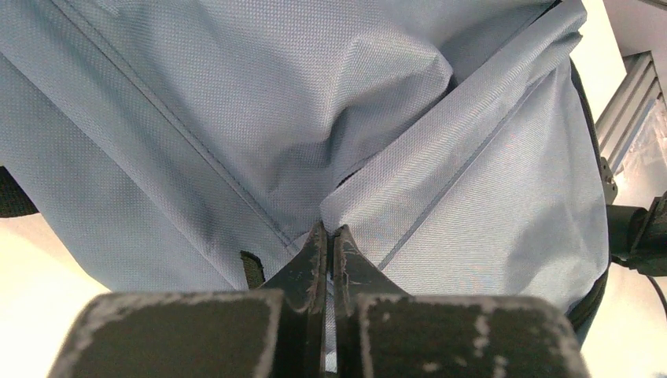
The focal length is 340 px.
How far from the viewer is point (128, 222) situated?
0.18m

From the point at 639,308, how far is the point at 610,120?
316 millimetres

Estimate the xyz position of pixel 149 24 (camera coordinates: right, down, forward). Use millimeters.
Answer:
(-85, -76, 154)

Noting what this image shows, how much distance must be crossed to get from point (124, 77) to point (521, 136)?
0.24m

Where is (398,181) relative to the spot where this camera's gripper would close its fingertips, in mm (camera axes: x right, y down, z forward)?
(31, -22, 7)

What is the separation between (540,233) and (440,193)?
113 millimetres

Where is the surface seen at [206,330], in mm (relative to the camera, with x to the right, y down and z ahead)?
(-12, 13, 32)

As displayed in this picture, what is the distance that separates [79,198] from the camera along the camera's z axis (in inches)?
6.70

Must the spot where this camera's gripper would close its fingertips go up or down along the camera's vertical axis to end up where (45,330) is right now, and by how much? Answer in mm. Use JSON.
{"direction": "down", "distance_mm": 59}

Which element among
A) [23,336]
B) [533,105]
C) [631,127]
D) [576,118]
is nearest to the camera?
[23,336]

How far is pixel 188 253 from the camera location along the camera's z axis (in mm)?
185

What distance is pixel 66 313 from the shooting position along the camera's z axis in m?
0.19

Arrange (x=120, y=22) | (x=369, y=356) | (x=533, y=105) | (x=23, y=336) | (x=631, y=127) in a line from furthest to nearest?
(x=631, y=127) → (x=533, y=105) → (x=23, y=336) → (x=120, y=22) → (x=369, y=356)

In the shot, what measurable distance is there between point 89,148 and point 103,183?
19 mm

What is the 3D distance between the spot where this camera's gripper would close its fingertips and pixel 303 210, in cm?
3.1

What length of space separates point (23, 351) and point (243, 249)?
13.3 cm

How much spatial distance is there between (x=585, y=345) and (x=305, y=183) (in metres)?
0.51

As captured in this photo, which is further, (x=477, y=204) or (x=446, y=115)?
(x=477, y=204)

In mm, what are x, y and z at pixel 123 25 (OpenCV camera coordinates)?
(-98, -76, 154)

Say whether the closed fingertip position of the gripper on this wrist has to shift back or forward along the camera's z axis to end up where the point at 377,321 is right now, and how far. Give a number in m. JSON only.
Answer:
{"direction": "back", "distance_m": 0.117}

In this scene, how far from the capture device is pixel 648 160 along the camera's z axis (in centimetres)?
52.2

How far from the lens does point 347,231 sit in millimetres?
131

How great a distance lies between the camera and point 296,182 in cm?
17.7

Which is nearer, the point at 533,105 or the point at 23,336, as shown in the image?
the point at 23,336

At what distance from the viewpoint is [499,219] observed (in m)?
0.22

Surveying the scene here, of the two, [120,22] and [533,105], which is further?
[533,105]

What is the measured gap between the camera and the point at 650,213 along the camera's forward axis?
13.66 inches
